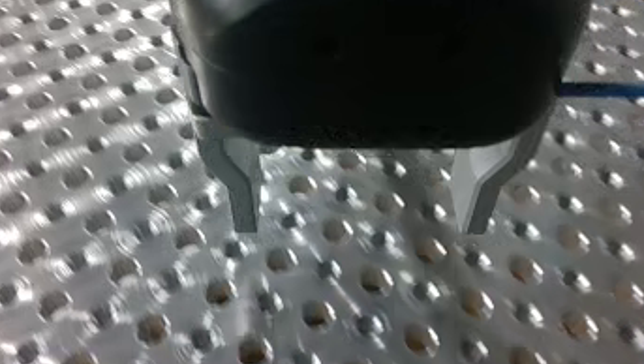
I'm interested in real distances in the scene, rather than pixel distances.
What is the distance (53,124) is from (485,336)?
15.7 centimetres

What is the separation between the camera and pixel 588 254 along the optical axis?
0.569 feet

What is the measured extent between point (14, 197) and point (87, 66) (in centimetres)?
6.3

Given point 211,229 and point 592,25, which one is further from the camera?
point 592,25

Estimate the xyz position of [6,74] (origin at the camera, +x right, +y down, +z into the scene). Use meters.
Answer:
(-0.118, -0.040, 0.213)

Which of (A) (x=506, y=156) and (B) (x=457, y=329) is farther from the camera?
(B) (x=457, y=329)

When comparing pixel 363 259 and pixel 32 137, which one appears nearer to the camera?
pixel 363 259

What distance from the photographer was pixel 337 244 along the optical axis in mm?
172

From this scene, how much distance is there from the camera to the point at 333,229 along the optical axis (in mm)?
176

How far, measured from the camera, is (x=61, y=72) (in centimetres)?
21.6

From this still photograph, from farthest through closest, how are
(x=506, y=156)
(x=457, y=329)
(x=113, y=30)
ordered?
(x=113, y=30), (x=457, y=329), (x=506, y=156)

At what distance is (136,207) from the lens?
0.18m

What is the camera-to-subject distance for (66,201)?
0.586ft

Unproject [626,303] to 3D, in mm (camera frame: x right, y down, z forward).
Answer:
(87, 35, 164)

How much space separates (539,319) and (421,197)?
0.165 ft

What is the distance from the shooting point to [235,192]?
0.14 m

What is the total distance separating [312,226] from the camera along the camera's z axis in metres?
0.18

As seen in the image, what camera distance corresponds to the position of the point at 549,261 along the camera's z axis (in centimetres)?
17.1

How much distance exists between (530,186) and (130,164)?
132 mm

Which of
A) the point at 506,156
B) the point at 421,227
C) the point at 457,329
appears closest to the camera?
the point at 506,156

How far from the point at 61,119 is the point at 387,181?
11.6 centimetres

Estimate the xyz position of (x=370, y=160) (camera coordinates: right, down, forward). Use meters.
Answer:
(0.017, -0.007, 0.193)

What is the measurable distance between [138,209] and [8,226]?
0.125ft
